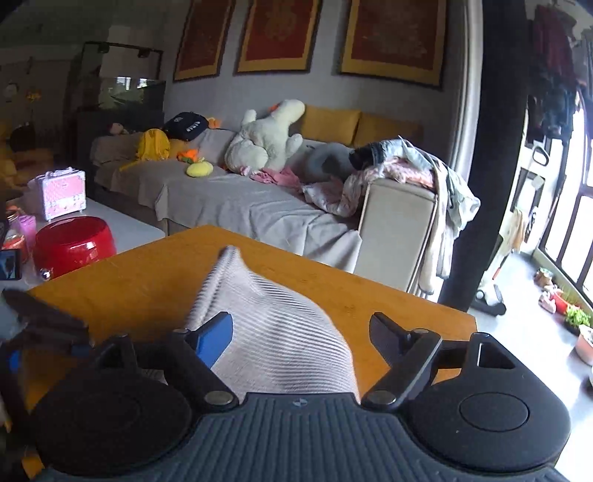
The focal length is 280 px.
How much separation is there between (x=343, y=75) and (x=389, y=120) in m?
0.462

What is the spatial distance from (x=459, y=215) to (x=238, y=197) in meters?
0.955

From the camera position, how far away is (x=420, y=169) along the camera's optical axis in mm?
864

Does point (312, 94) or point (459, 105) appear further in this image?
point (312, 94)

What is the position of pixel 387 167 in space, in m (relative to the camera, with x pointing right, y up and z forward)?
(0.301, 0.292, 0.891)

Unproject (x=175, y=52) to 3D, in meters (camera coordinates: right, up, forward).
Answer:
(-1.305, 2.104, 2.140)

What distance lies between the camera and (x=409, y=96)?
141.4 centimetres

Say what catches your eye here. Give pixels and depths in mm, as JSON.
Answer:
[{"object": "red pot", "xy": [74, 241], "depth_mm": 492}, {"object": "cream plush toy", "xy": [267, 136], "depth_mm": 1554}, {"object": "table", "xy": [148, 267], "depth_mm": 397}, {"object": "grey-covered sofa", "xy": [241, 207], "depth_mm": 1155}]

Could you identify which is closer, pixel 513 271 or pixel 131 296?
pixel 131 296

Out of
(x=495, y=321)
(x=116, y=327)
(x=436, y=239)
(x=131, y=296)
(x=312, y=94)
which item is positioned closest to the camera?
(x=116, y=327)

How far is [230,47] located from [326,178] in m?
1.620

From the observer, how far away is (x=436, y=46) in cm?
120.4

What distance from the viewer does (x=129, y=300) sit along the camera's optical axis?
0.315 meters

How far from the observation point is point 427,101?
136.6cm

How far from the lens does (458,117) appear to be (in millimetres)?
979

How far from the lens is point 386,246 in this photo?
0.910 metres

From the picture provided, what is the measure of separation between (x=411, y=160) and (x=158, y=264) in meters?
0.825

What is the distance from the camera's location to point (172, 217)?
4.596 feet
